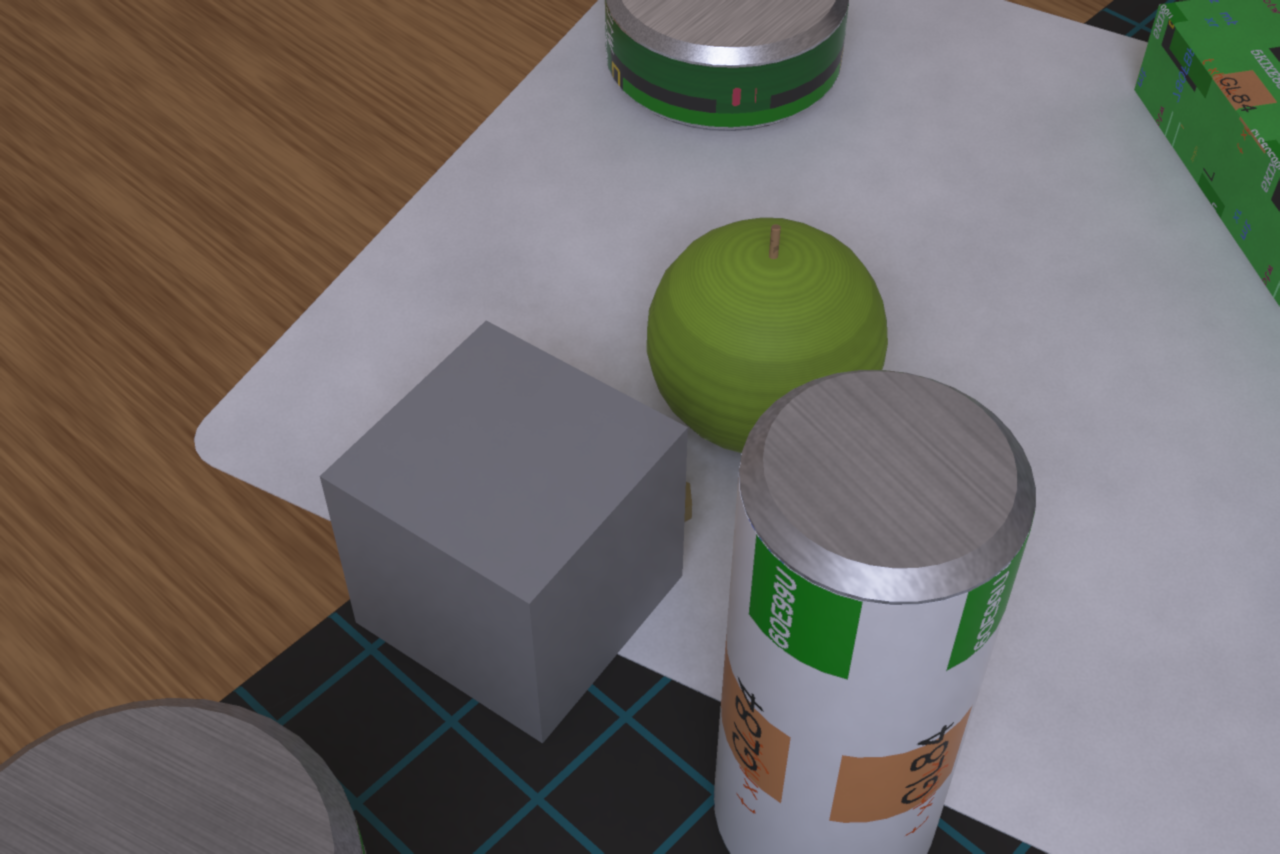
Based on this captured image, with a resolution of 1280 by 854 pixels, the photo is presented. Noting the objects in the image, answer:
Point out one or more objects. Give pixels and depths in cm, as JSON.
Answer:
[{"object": "can", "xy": [862, 610], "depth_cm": 27.0}]

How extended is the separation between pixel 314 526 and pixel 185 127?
0.589 m

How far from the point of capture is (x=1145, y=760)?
1.286ft

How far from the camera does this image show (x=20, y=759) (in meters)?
0.270

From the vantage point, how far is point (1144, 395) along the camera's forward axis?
0.470 meters

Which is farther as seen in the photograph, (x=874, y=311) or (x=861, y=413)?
(x=874, y=311)

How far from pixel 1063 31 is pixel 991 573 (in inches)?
14.67

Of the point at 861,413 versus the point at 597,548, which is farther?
the point at 597,548

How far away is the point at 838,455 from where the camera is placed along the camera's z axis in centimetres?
28.2

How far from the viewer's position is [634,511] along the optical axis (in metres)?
0.376

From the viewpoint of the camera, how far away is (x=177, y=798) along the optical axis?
0.871ft

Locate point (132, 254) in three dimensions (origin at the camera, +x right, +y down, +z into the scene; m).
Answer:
(-0.518, -0.176, 1.613)

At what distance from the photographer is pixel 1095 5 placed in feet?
6.205

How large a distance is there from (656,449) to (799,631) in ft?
0.331

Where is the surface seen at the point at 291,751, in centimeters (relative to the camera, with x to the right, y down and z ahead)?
(-6.0, 5.6, 27.2)

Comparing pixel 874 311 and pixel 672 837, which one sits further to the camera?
pixel 874 311

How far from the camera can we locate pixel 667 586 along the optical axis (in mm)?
421

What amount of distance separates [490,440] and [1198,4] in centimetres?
31.0
